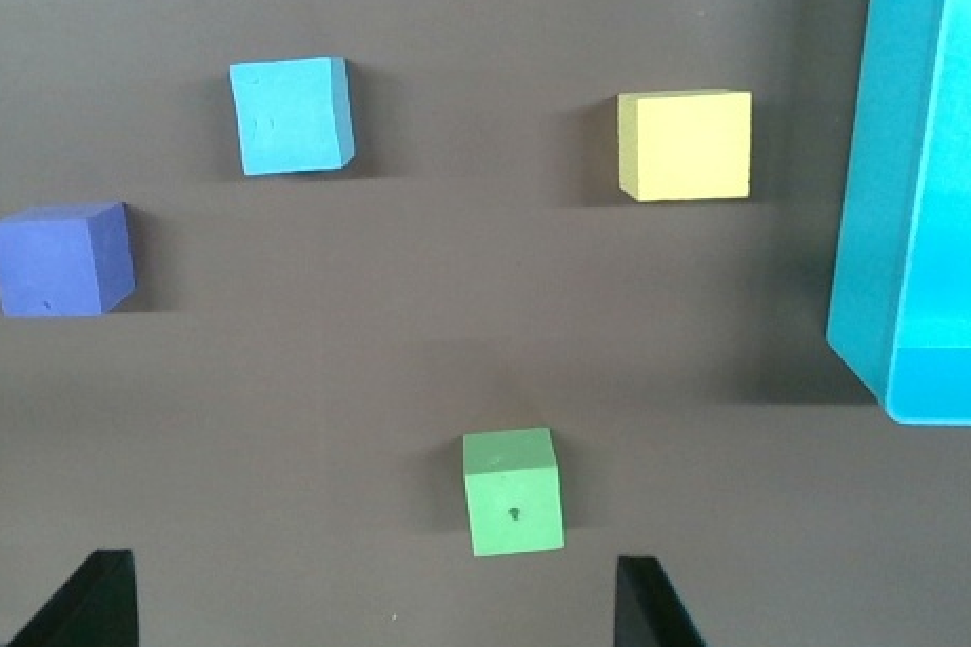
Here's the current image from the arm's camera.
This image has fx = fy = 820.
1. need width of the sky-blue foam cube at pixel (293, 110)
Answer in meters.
Something like 0.065 meters.
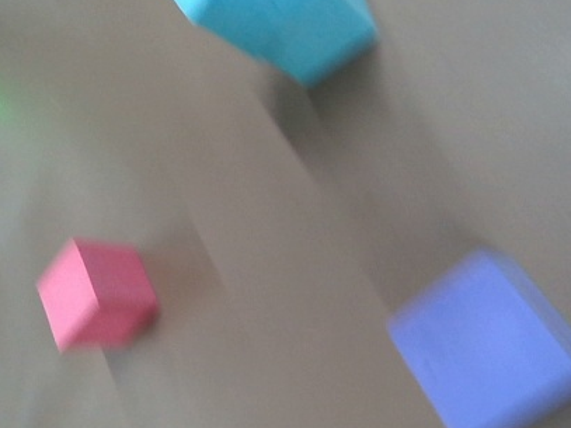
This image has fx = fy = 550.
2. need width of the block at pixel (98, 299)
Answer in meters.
Something like 0.079 meters.
